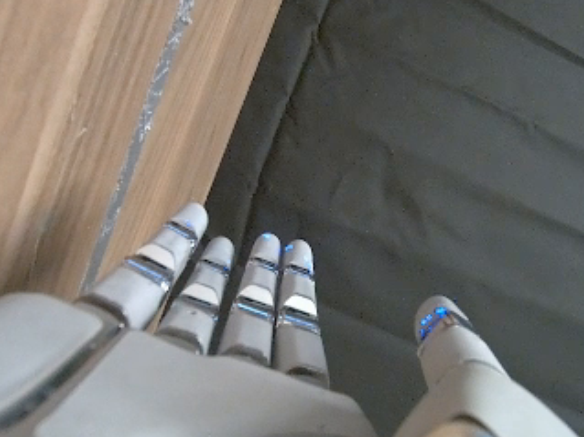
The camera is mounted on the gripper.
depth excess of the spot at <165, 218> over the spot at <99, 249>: 0.108 metres
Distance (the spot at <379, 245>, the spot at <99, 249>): 0.339 metres
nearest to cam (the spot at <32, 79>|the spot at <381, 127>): the spot at <32, 79>
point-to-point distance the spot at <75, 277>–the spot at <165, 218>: 0.131 metres
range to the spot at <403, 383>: 0.513 metres
